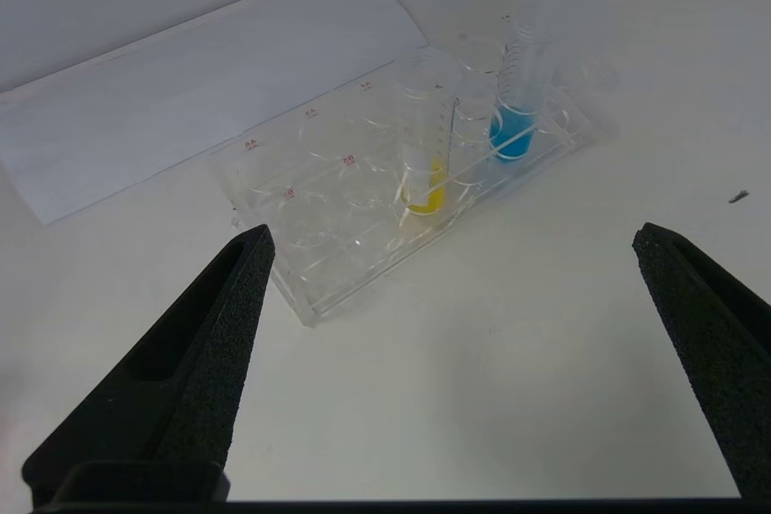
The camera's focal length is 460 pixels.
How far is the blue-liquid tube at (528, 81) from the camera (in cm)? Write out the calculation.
True size ≈ 2.8 cm
Endpoints: (499, 75), (548, 86)
Size in the image = √((548 - 499)² + (86 - 75)²) = 50 px
Distance = focal length · true size / size in the image = 460 · 2.8 / 50 = 25.8 cm
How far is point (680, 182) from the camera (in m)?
0.353
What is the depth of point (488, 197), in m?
0.326
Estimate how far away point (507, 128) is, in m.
0.283
